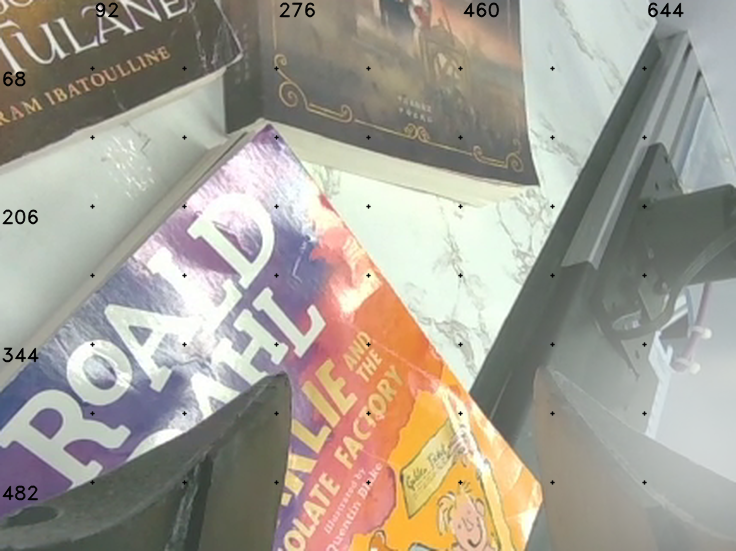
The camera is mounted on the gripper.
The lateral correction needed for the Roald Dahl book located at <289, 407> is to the left.
